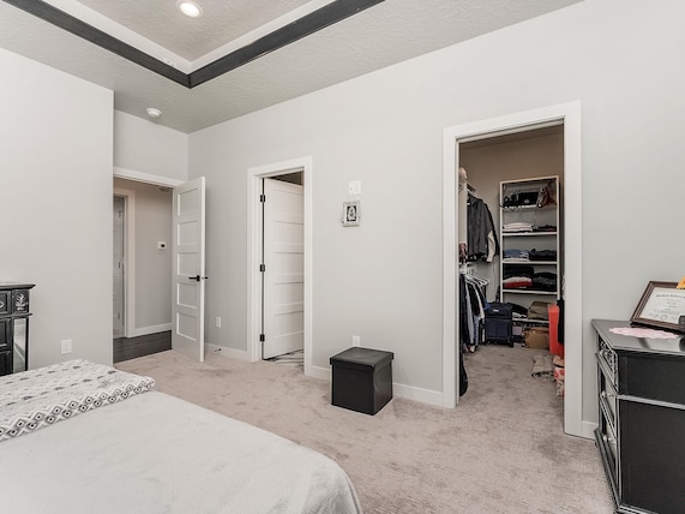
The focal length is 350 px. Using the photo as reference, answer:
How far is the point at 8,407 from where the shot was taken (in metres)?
1.21

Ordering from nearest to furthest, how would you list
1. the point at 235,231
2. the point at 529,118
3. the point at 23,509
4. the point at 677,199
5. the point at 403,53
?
the point at 23,509 < the point at 677,199 < the point at 529,118 < the point at 403,53 < the point at 235,231

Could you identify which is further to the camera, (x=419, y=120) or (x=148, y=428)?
(x=419, y=120)

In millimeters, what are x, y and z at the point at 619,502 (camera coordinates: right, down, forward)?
(1201, 1061, 1453)

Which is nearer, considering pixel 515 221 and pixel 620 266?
pixel 620 266

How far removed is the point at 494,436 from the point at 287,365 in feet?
7.04

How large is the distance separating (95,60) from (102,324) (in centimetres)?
225

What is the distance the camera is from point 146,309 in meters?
5.38

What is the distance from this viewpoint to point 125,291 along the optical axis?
518 centimetres

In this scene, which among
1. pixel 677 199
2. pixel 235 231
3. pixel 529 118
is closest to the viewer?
pixel 677 199

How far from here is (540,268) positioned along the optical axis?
4.65m

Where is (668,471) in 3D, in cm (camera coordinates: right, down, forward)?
(134, 88, 137)

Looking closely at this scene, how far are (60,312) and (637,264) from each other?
4276 mm

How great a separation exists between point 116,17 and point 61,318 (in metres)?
2.44

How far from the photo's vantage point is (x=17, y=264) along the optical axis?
9.25ft

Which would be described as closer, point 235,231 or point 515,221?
point 235,231

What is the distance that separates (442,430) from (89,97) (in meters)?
4.01

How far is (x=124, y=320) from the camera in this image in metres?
5.18

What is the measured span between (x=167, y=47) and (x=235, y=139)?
1118 mm

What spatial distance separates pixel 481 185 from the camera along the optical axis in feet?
16.6

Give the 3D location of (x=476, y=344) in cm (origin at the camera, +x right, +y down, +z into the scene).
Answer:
(158, 102, 400)

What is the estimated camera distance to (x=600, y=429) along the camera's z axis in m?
1.98

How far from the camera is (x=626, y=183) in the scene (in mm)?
1984
